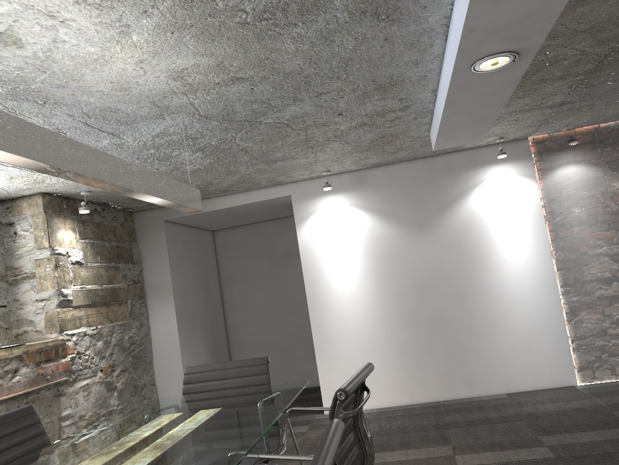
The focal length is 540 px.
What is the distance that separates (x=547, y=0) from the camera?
1875mm

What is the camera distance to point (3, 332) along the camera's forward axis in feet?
12.6

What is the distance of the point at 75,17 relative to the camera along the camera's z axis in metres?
1.77

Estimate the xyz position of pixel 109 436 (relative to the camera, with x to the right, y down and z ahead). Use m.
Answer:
(-0.77, 0.79, 2.06)

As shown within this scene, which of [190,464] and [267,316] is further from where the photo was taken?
[267,316]

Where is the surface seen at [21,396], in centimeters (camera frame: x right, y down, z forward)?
(-181, 103, 338)

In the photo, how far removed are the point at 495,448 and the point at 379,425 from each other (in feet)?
3.63

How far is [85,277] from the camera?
4294 millimetres

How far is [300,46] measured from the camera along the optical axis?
2.25 metres

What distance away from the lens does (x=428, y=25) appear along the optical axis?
2227 millimetres

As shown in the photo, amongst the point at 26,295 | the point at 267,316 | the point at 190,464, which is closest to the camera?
the point at 190,464

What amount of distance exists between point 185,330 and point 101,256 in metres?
1.21

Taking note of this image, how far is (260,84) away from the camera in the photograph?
2579 millimetres

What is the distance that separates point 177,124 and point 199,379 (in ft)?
4.54

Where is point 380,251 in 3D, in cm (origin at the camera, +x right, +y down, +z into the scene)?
(65, 17, 487)

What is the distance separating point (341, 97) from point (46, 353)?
2630 mm

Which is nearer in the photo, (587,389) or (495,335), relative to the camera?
(587,389)

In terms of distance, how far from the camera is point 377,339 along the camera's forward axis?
482 centimetres

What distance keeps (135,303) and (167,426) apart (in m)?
3.10

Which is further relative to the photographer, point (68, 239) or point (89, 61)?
point (68, 239)

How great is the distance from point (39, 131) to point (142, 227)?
3.84m

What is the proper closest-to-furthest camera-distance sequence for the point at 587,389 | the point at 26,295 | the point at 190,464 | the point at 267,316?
the point at 190,464, the point at 26,295, the point at 587,389, the point at 267,316

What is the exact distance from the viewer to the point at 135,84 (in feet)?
7.74
